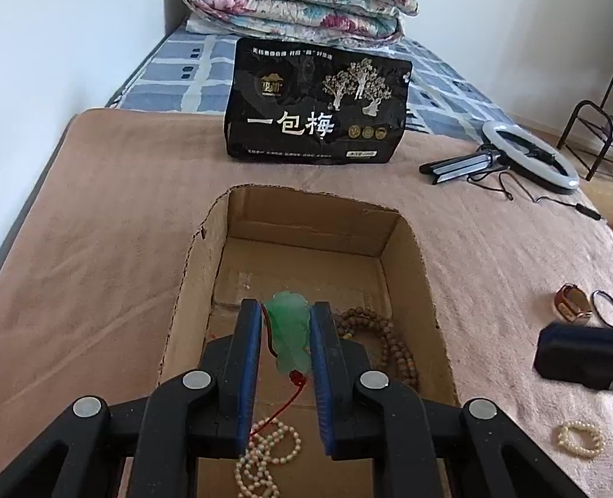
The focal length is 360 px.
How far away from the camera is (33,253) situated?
10.56 inches

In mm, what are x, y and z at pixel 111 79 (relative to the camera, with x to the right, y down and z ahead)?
(-360, -312, 539)

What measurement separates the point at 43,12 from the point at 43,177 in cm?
21.0

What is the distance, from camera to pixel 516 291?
363 mm

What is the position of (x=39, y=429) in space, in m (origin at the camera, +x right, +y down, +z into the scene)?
(-0.181, 0.132, 0.174)

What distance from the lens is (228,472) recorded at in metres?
0.19

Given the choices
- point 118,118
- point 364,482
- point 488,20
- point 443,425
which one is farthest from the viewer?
point 488,20

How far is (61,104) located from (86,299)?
0.989ft

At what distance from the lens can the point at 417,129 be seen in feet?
2.08

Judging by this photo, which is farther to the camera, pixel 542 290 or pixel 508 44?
pixel 508 44

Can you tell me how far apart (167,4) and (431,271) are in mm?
1022

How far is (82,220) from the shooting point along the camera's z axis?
1.022ft

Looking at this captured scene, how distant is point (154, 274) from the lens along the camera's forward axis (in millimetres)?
290

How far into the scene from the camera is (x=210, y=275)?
281 mm

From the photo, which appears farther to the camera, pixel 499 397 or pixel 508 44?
pixel 508 44

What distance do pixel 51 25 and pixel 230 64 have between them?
1.554 feet

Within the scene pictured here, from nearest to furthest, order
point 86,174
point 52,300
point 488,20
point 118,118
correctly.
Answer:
point 52,300, point 86,174, point 118,118, point 488,20

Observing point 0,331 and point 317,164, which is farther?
point 317,164

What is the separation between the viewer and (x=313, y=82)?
0.39 metres

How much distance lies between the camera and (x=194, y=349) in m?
0.23

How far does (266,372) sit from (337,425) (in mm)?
189

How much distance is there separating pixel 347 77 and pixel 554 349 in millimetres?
381

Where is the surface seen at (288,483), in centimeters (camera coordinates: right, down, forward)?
(-0.9, 15.2, 19.5)
